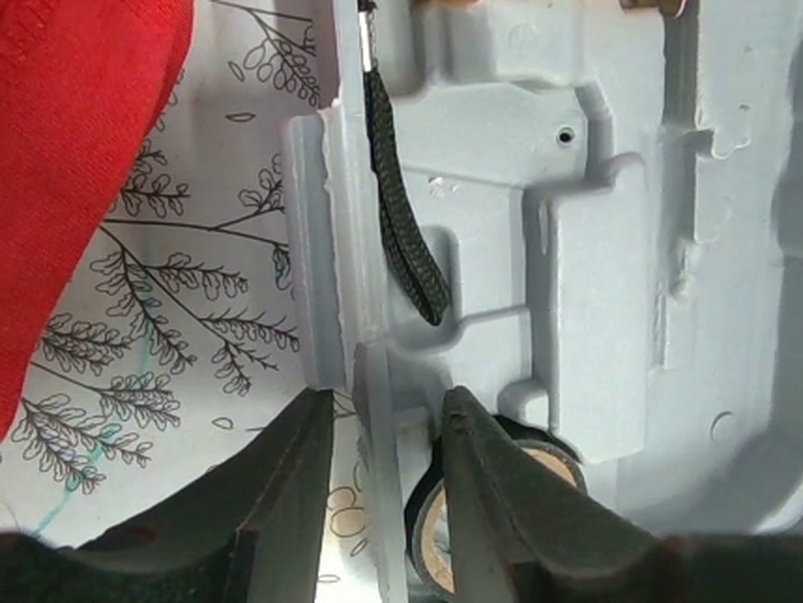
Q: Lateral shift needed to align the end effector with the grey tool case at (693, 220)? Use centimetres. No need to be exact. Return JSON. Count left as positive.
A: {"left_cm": -7}
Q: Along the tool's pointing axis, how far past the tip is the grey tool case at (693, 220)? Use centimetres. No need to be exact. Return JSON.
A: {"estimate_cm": 3}
